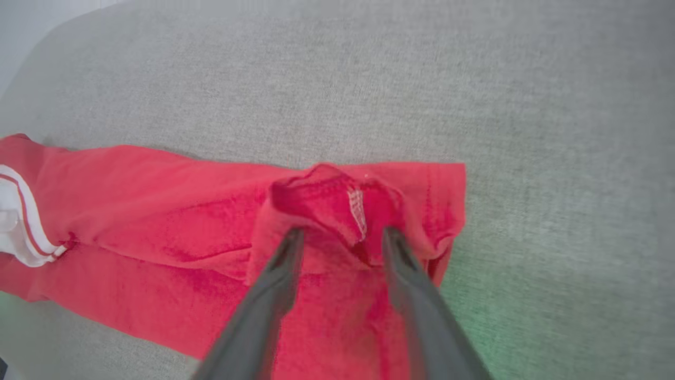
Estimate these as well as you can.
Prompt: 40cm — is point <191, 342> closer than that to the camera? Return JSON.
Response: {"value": true}

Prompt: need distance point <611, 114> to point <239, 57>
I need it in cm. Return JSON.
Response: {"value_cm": 25.5}

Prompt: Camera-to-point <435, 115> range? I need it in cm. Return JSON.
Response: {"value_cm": 15.4}

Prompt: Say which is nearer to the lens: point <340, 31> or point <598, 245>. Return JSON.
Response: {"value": "point <598, 245>"}

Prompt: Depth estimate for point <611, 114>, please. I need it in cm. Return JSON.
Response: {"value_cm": 12.6}

